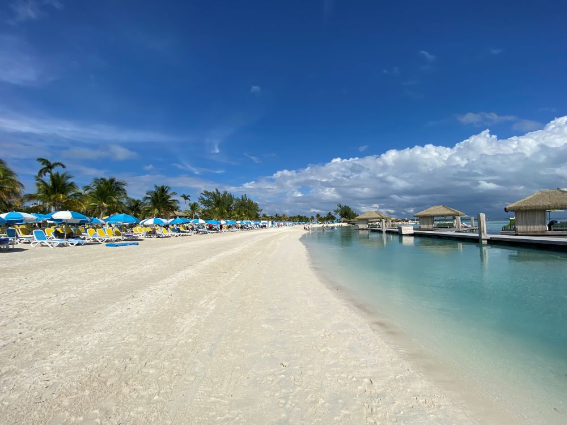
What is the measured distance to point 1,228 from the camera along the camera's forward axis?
2072 centimetres

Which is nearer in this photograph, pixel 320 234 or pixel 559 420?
pixel 559 420

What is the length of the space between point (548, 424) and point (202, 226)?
48.2m

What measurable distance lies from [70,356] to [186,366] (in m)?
1.27

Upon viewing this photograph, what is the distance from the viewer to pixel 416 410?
2318 millimetres

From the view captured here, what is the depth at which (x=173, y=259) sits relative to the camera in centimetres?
1019

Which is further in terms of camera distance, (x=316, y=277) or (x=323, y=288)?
(x=316, y=277)

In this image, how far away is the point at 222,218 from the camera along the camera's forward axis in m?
61.9

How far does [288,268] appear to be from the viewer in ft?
32.0

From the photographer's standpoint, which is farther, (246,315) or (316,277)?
(316,277)

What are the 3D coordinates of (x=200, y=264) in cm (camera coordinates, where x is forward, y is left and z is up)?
(909, 271, -171)

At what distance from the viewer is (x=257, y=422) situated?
6.91 feet

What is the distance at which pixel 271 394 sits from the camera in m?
2.47

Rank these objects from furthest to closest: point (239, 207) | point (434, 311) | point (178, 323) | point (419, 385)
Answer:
point (239, 207) > point (434, 311) > point (178, 323) > point (419, 385)

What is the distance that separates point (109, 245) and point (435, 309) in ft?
52.2

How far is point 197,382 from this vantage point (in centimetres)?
258

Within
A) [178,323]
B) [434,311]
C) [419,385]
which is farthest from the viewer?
[434,311]

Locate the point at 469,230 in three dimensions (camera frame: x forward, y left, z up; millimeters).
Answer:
(30234, -20132, -1936)

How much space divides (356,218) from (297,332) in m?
48.4

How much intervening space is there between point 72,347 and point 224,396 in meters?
2.04

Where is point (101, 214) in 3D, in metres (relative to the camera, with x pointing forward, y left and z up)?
(33.03, 21.59, -0.24)

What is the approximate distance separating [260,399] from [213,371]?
64 cm

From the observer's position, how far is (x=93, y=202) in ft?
99.5
